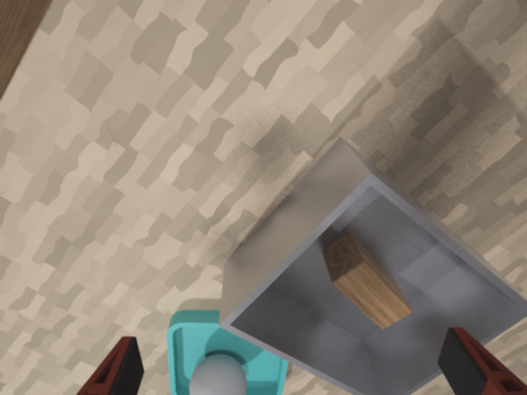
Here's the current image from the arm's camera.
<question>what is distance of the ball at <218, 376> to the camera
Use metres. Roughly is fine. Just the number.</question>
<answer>0.37</answer>
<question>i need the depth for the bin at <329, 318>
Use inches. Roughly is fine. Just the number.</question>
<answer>16</answer>
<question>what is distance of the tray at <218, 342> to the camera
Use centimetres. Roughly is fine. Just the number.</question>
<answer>41</answer>
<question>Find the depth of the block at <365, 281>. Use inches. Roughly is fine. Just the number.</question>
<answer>12</answer>
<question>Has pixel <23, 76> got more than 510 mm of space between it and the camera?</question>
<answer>Nope.</answer>
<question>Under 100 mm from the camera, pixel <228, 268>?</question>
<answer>Nope.</answer>
